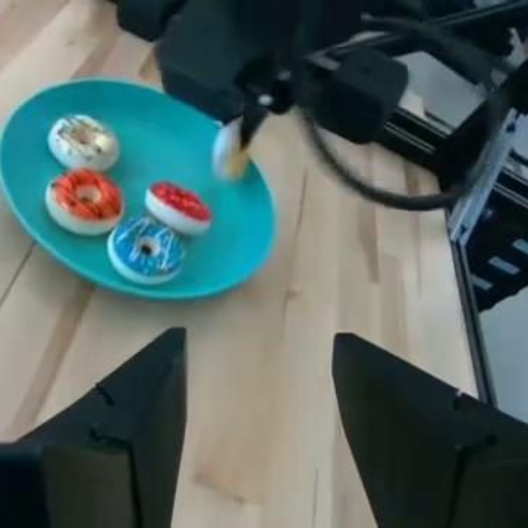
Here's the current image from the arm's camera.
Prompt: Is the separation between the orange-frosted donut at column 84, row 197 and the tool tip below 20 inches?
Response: Yes.

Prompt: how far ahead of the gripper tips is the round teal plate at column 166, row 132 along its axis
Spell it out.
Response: Thirteen inches.

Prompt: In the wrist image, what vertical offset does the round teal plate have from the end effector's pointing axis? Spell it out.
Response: Up: one inch.

